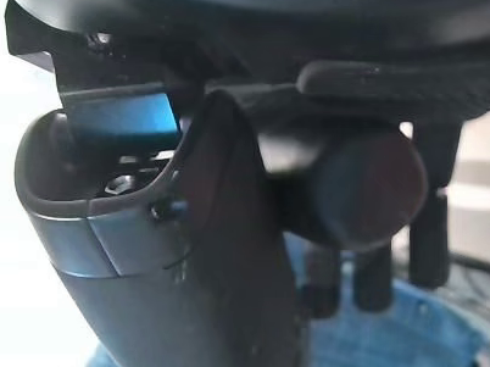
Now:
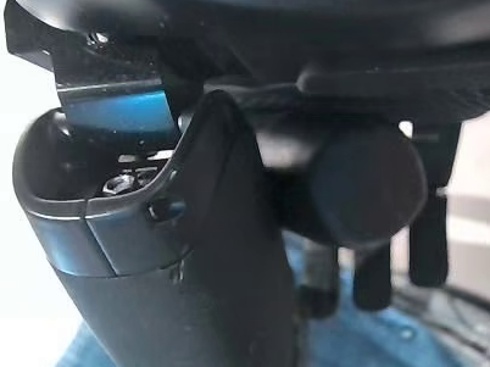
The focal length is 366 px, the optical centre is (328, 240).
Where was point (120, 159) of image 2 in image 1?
on the gripper
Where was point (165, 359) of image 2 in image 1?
on the gripper
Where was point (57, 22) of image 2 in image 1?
on the gripper
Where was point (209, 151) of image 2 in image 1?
on the gripper
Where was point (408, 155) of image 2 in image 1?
on the gripper
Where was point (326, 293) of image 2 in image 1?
on the gripper
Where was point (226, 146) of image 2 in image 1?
on the gripper
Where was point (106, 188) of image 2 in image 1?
on the gripper
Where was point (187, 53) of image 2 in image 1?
on the gripper
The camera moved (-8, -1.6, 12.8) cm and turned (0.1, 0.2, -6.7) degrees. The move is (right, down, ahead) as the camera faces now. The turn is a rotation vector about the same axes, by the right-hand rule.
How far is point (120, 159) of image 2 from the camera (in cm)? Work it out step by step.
In image 1: it moves with the camera, so can't triangulate
Estimated depth ≈ 6.0 cm
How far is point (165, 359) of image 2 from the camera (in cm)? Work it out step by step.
In image 1: it moves with the camera, so can't triangulate
Estimated depth ≈ 6.8 cm
